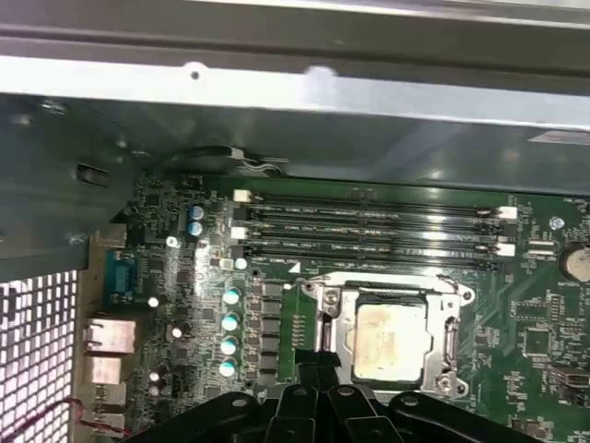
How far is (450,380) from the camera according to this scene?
21.4 cm

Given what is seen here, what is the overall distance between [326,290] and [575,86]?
0.537 feet

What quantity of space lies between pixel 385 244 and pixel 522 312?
94mm

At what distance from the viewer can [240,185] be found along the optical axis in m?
0.218

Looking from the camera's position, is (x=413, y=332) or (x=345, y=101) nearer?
(x=345, y=101)

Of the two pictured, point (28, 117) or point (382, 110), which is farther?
point (28, 117)

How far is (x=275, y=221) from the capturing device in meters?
0.216

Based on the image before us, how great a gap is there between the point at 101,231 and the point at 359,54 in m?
0.172

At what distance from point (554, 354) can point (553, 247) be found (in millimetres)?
65

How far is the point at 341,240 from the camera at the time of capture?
0.218m

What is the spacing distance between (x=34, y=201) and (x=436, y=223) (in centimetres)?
19.6

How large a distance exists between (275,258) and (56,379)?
0.123 metres

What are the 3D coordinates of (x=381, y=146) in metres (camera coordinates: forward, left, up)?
(0.142, -0.034, 0.031)

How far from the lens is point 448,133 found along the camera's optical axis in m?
0.116

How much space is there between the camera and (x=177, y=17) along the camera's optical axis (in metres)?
0.066

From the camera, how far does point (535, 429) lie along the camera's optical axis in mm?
219

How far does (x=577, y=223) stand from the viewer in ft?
0.724

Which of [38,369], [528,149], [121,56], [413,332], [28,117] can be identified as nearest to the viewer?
[121,56]

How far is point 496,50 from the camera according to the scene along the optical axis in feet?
0.219

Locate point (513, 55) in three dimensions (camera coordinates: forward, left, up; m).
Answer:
(0.067, -0.041, 0.032)

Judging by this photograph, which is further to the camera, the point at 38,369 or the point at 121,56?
the point at 38,369

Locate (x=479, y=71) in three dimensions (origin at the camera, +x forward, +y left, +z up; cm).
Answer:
(6.8, -3.5, 2.9)

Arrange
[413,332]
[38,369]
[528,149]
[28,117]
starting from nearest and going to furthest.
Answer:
[28,117], [528,149], [38,369], [413,332]
